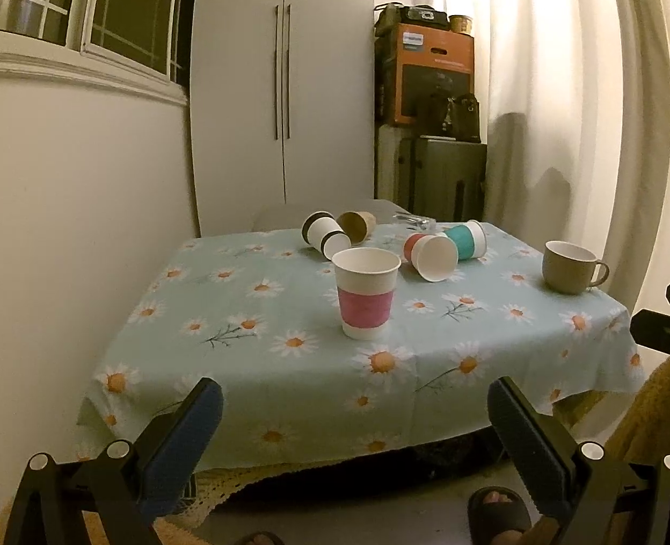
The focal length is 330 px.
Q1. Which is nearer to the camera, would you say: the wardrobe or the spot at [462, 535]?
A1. The spot at [462, 535], by the look of it.

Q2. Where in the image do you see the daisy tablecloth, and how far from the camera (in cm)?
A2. [275, 316], 42.9 centimetres

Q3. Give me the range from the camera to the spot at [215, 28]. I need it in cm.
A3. Estimated at 134.9 centimetres.

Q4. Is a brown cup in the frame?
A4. yes

